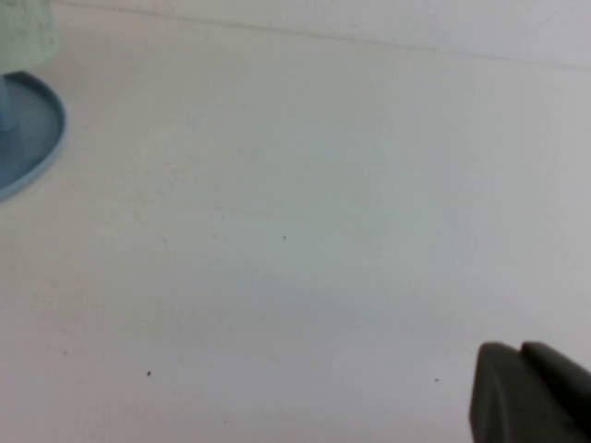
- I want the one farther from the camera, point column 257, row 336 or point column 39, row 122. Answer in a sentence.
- Point column 39, row 122 lies farther out.
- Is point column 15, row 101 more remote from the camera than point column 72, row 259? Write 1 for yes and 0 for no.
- 1
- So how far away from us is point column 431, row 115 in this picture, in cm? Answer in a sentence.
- Its depth is about 48.0 centimeters.
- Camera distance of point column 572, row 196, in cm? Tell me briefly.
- 41.7 centimeters or so.
